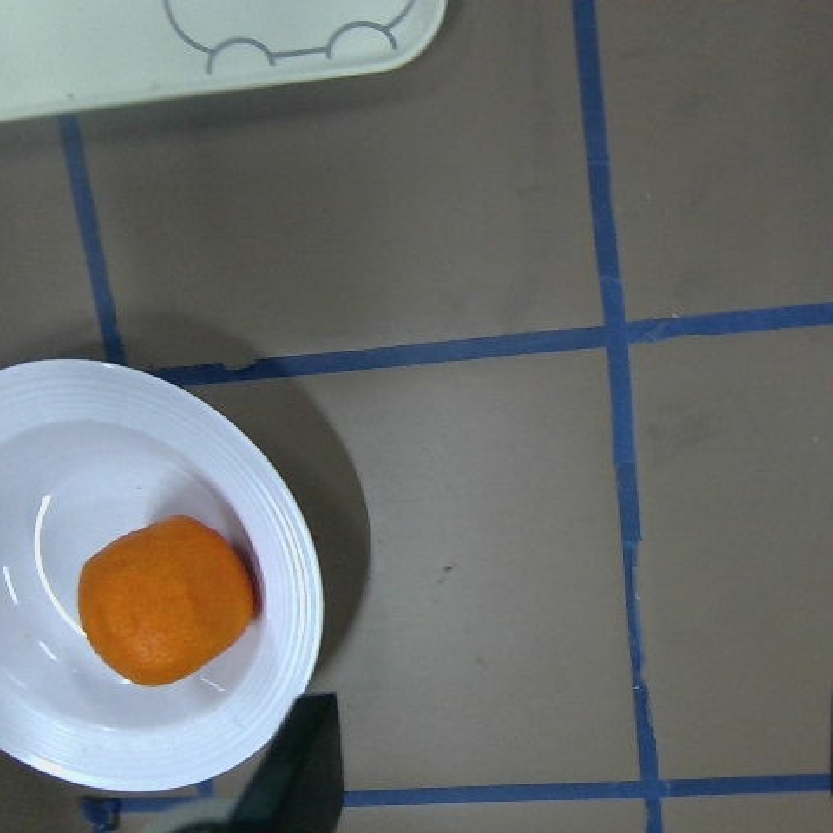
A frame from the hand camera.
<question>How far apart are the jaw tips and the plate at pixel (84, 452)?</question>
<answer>32.9 centimeters away.</answer>
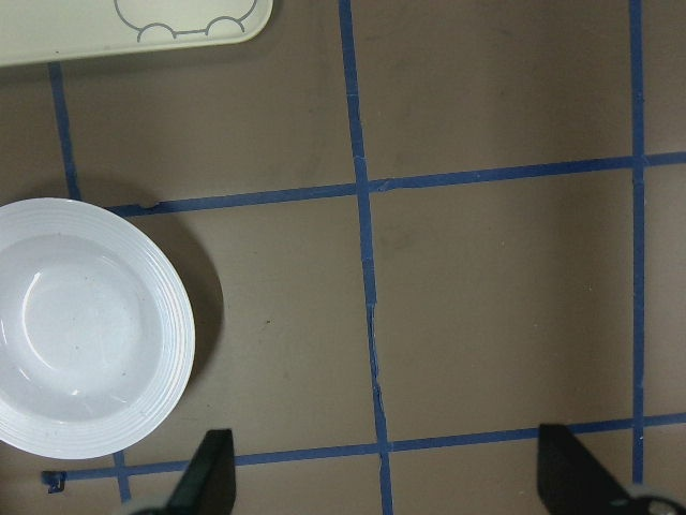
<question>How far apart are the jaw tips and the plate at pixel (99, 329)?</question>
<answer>36.0 centimeters away.</answer>
